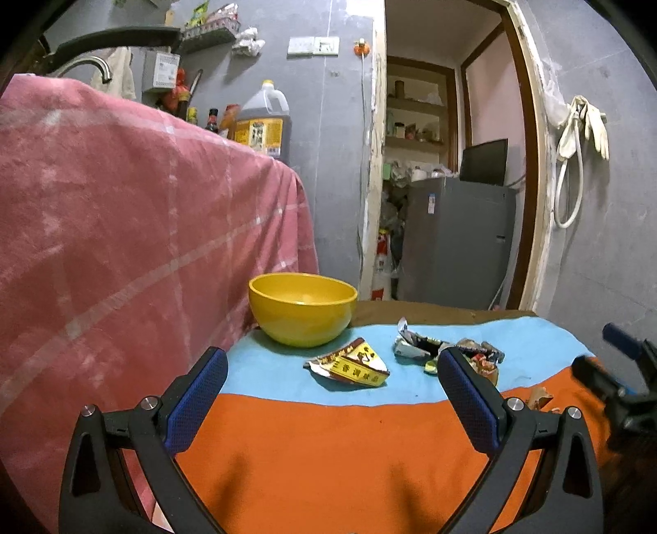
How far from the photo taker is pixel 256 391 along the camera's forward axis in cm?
21.3

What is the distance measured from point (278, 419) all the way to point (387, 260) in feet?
5.277

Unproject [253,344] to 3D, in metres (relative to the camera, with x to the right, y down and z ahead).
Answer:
(-0.094, 0.083, 0.292)

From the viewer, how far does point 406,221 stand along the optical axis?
153.8 cm

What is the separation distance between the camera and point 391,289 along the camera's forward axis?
1762 mm

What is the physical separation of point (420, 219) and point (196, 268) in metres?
1.299

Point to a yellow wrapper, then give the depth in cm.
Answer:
(353, 364), 22.7 cm

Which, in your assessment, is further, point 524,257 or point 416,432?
point 524,257

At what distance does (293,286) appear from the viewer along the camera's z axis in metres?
0.378

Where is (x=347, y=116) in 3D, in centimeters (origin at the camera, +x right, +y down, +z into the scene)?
(5.2, -49.7, 66.4)

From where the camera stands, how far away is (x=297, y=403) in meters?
0.204

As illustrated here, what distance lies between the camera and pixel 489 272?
114.9 cm

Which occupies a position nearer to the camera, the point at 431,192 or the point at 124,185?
the point at 124,185

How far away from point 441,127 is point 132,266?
2.368 m

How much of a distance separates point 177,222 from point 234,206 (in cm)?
11.2

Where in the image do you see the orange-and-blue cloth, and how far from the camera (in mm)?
[329, 452], 155 mm

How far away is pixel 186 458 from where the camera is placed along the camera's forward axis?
0.134 meters

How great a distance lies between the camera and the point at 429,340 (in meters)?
0.268

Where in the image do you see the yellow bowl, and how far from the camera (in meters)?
(302, 308), 0.257 meters

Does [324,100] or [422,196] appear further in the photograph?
[422,196]
